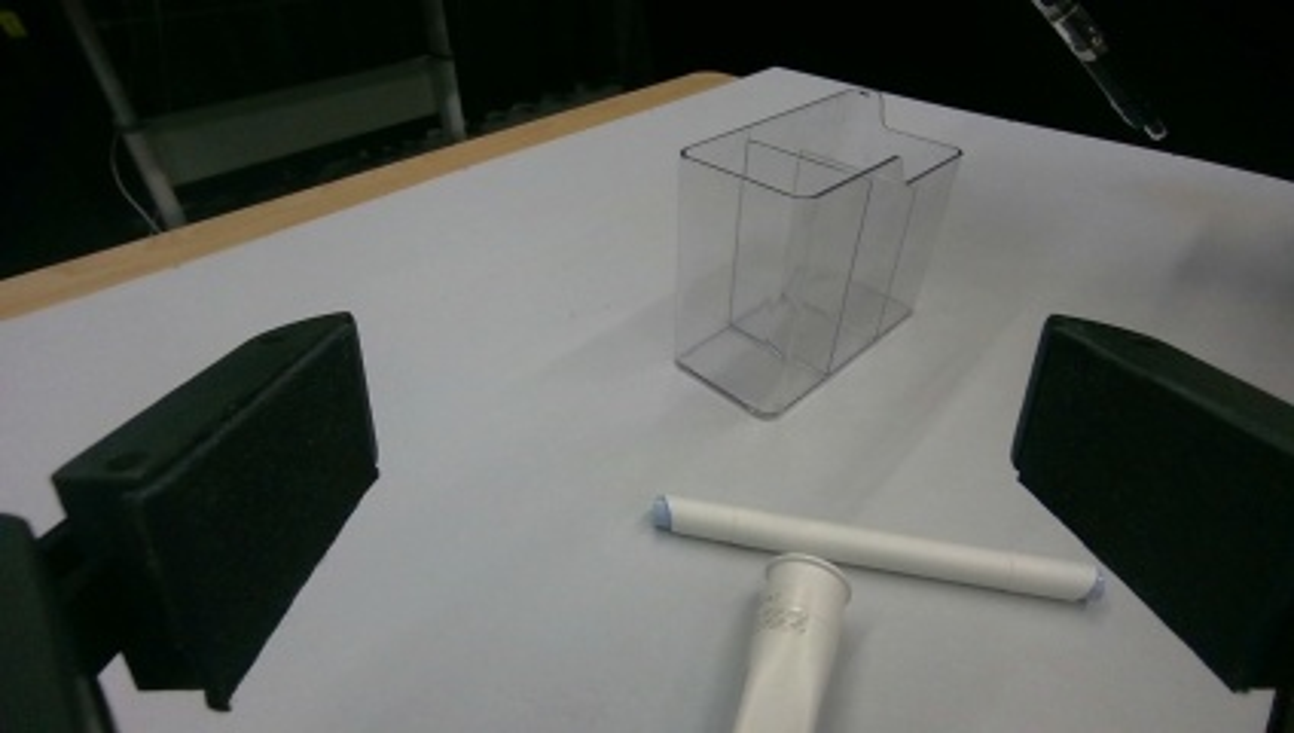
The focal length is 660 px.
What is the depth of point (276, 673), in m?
0.20
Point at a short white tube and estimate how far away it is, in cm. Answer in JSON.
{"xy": [807, 587], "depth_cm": 19.4}
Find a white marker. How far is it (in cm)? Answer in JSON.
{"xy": [941, 560], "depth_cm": 22.0}
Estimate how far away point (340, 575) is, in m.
0.23
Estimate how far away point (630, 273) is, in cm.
38.3
